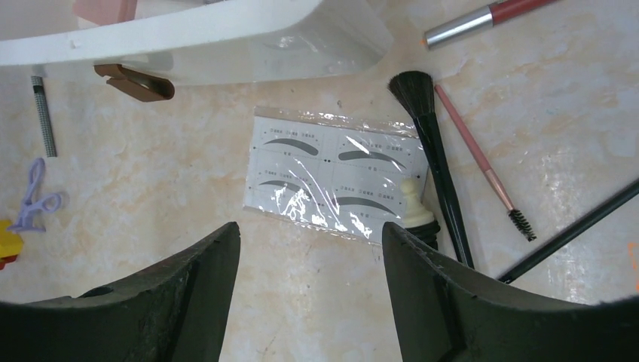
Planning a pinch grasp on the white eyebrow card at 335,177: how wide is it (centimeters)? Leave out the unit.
9.3
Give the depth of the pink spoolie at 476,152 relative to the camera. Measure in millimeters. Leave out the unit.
215
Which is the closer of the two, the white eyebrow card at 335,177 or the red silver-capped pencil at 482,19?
red silver-capped pencil
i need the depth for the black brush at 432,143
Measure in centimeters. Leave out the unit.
22.0
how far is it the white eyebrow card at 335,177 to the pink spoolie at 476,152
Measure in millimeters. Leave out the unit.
103
